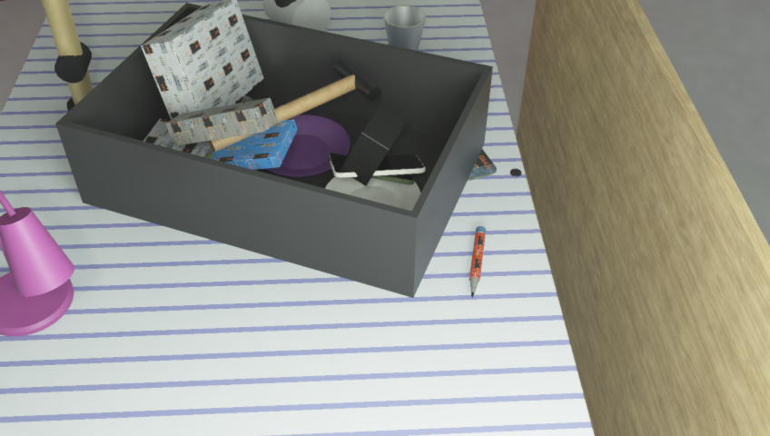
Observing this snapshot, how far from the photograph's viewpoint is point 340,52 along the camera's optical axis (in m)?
1.496

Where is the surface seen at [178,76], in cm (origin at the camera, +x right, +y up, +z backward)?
(-34.1, 23.3, -136.2)

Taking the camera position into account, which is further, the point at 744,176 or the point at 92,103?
the point at 744,176

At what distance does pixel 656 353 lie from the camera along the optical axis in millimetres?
1392

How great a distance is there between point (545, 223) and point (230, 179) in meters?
1.144

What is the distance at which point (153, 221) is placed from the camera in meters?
1.375

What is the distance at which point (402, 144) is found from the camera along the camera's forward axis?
60.04 inches

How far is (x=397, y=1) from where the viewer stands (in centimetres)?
190.6

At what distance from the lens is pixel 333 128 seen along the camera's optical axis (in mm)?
1532

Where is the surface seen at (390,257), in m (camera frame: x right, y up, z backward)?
(0.009, -0.058, -1.219)

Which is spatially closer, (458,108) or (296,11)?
(458,108)

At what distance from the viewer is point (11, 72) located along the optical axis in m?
3.349

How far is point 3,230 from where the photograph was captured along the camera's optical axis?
948 millimetres

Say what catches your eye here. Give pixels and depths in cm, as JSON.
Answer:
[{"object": "box", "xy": [261, 147], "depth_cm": 130.7}]

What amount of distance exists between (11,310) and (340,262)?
49.1 centimetres

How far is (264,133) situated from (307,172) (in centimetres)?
13.6

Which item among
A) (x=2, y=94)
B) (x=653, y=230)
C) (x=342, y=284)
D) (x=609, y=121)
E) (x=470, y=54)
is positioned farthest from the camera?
(x=2, y=94)

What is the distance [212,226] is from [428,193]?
37.3 centimetres
